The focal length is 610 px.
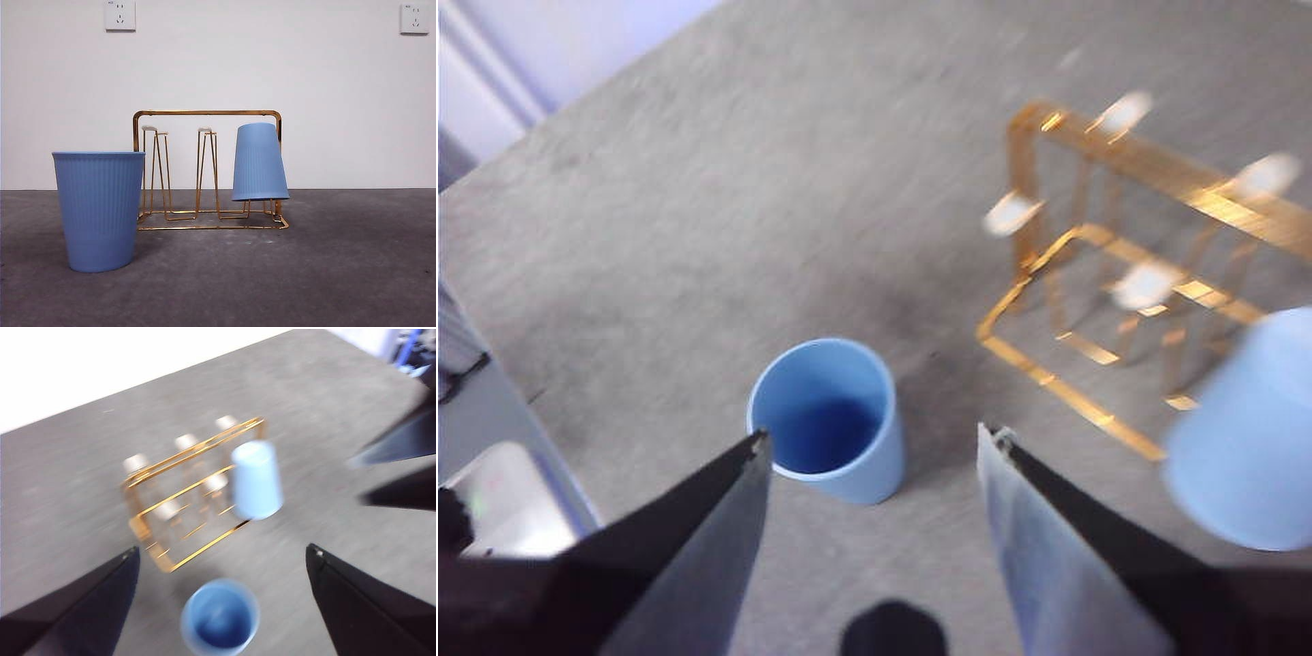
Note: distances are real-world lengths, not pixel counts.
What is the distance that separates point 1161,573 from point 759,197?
54.5 centimetres

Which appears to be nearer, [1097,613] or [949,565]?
[1097,613]

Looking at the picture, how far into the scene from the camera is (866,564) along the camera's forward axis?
389 mm

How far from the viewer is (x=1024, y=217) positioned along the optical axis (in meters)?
0.340

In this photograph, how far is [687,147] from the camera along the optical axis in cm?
63.3

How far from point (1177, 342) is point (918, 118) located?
12.49 inches

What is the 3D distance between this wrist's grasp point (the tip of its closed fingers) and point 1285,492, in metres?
0.230

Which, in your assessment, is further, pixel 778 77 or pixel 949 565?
pixel 778 77

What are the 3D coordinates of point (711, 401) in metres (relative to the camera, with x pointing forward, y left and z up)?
(0.472, 0.133, -0.057)

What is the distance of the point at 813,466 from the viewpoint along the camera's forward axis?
40.0cm

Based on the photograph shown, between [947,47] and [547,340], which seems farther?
[947,47]

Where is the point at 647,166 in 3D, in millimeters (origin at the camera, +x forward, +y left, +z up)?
(629, 242, 162)

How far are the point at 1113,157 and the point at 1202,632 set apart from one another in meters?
0.301

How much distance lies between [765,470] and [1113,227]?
427 mm

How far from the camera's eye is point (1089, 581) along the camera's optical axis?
8.7 cm

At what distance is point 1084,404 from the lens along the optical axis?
41.5cm

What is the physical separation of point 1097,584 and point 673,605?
2.26 inches

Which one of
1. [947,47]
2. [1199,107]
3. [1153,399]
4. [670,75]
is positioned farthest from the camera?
[670,75]

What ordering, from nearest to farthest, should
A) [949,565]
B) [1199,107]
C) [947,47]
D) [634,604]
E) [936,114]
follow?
[634,604], [949,565], [1199,107], [936,114], [947,47]

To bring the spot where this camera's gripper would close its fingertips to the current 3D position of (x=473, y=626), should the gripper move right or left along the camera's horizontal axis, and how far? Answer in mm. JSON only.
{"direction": "left", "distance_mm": 37}

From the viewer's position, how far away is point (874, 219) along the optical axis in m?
0.537

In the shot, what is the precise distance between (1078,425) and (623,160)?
520 millimetres

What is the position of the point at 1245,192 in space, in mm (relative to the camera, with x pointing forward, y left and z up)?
(291, -169, 63)

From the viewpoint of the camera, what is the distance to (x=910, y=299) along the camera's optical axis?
0.486 m

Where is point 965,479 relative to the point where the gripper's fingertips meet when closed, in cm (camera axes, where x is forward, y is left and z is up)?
(28.1, -5.2, -7.1)

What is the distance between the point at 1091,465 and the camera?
39.3 centimetres

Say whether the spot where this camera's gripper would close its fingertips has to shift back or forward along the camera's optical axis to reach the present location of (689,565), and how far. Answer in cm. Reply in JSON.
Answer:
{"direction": "back", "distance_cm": 3.6}
